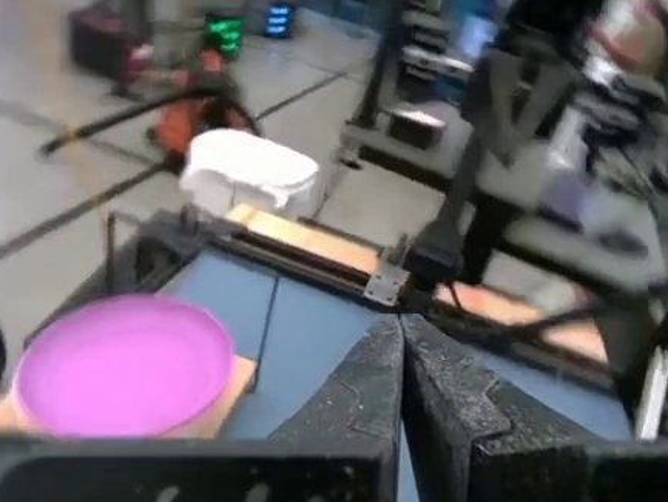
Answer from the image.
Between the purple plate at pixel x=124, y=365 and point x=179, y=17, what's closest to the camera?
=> The purple plate at pixel x=124, y=365
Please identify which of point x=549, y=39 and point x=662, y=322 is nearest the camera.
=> Point x=549, y=39
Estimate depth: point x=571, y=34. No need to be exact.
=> 339 millimetres
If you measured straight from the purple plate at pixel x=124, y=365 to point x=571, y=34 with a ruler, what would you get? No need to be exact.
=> 506 millimetres
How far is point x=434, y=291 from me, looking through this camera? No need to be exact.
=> 826 millimetres
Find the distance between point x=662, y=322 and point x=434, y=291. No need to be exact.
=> 352 millimetres
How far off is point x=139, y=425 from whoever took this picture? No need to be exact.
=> 451 millimetres
